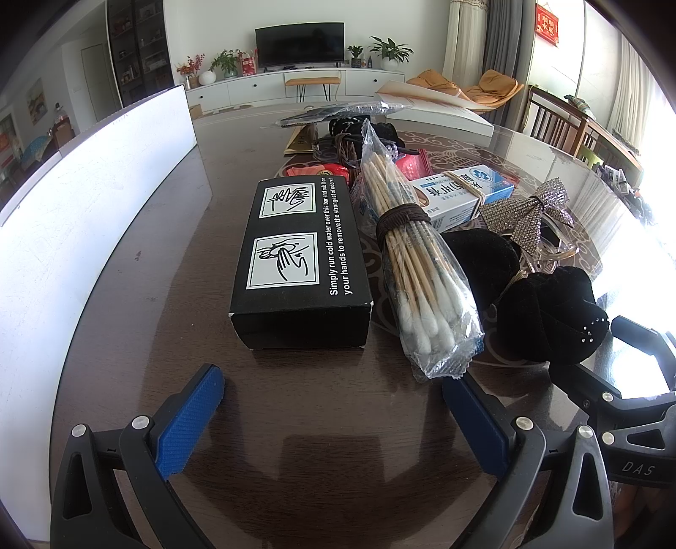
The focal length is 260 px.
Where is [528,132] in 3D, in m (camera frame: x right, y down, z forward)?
(1.792, -1.445, 1.506)

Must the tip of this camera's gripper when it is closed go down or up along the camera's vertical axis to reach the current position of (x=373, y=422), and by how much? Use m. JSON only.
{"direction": "down", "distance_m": 0.019}

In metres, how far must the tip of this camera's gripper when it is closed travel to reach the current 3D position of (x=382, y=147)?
0.122

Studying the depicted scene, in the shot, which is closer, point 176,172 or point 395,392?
point 395,392

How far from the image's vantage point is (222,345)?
119 millimetres

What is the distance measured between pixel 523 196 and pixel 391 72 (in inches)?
107.08

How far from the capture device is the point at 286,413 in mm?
100

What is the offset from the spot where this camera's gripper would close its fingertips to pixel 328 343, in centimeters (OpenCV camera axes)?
(-0.1, -1.3, -2.0)

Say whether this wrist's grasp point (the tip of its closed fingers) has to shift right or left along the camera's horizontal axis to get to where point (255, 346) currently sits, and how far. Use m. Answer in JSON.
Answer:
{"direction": "left", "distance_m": 0.033}

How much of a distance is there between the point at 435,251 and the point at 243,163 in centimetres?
22.5

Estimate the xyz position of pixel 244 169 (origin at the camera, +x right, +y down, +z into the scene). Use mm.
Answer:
(-85, -119, 224)

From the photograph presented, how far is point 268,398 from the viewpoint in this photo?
10.4cm

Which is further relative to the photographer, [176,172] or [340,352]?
[176,172]

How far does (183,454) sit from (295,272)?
8.0 cm

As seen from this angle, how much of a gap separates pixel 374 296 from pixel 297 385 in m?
0.060

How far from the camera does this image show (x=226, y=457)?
0.087 meters

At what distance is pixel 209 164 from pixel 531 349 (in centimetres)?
32.0

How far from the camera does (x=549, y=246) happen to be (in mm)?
111

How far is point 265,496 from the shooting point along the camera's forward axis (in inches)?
3.09

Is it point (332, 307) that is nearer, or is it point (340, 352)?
point (332, 307)

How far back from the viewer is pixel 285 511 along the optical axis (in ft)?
0.245

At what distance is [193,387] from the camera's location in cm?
8.2

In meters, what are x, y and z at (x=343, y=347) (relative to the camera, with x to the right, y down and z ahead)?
(0.006, 0.025, 0.114)

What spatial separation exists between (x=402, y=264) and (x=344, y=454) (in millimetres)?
80

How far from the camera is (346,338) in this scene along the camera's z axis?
0.108 metres

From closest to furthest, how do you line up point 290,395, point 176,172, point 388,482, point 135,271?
point 388,482 → point 290,395 → point 135,271 → point 176,172

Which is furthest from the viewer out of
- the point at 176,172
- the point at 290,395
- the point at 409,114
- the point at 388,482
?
the point at 409,114
